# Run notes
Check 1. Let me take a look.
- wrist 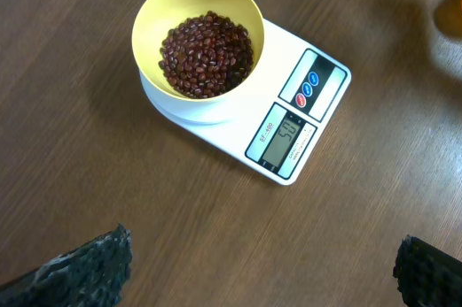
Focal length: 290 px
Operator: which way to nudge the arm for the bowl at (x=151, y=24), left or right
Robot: left
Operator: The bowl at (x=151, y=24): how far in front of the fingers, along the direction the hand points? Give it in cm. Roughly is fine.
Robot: 23 cm
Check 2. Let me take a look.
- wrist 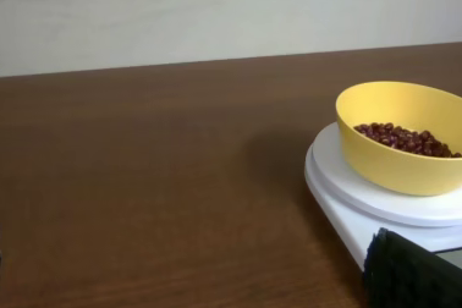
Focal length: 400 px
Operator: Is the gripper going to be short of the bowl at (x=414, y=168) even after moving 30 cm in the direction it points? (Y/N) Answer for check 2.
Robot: N
